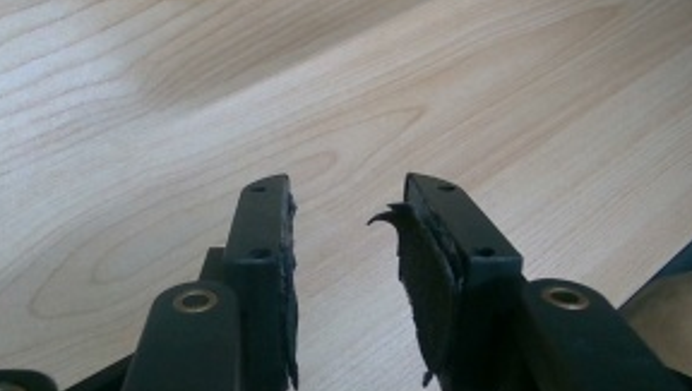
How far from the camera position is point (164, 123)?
19.4cm

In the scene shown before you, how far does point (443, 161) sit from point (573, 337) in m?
0.17

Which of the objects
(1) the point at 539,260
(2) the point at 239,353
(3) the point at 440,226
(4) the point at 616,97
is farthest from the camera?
(4) the point at 616,97

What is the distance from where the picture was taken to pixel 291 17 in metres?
0.23

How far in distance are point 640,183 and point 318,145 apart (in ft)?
0.55

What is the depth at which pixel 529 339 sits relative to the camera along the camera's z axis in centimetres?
7.1

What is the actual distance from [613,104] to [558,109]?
3.6 cm

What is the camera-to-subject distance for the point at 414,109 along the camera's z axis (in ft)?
0.77

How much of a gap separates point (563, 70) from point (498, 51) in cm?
3.8

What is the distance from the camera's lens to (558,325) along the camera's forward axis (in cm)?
6.9

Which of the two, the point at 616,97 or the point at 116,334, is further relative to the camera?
the point at 616,97

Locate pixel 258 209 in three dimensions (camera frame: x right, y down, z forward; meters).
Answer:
(-0.017, 0.003, 0.097)

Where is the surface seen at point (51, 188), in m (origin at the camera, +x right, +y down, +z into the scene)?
(-0.102, -0.003, 0.174)

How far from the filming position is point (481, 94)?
25.0cm

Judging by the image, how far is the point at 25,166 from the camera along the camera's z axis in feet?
0.57

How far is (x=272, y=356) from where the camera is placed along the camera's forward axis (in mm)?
83

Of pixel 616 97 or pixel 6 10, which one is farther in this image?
pixel 616 97

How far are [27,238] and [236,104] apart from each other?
0.09 meters

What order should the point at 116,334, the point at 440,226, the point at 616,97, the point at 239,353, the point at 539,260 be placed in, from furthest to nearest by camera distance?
the point at 616,97
the point at 539,260
the point at 116,334
the point at 440,226
the point at 239,353

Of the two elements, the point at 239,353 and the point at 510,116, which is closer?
the point at 239,353

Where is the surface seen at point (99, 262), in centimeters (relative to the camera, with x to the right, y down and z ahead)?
(-8.5, 2.3, 17.3)

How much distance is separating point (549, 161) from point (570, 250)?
1.69 inches

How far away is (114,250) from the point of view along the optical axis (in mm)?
176
